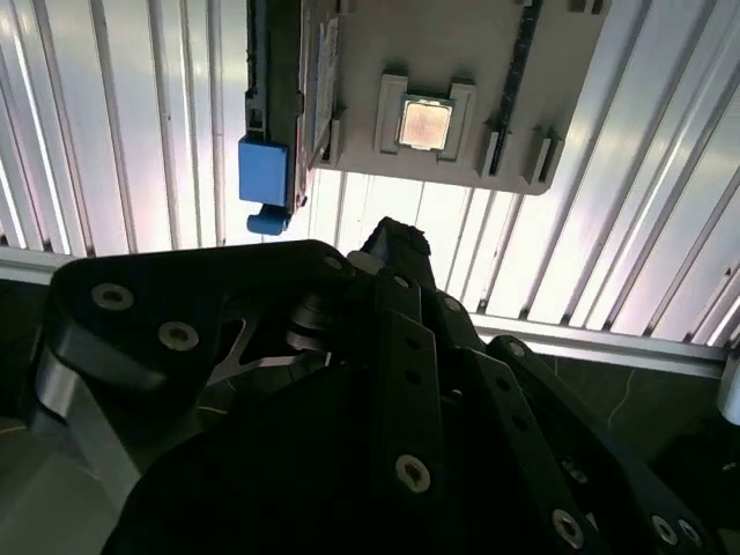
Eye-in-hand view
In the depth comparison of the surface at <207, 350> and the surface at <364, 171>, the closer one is the surface at <207, 350>.
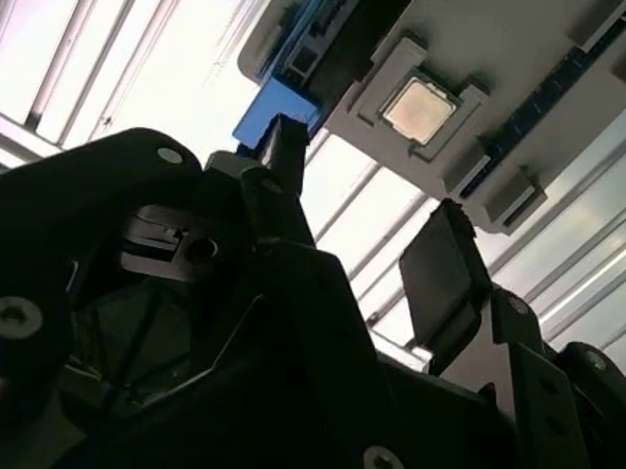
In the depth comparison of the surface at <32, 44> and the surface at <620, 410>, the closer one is the surface at <620, 410>.
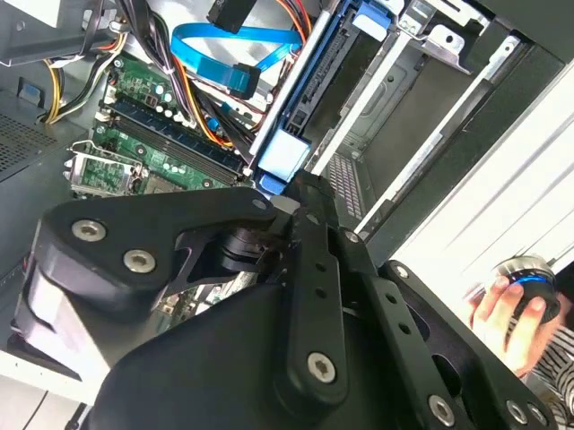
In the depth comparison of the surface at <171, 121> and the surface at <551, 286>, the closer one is the surface at <171, 121>.
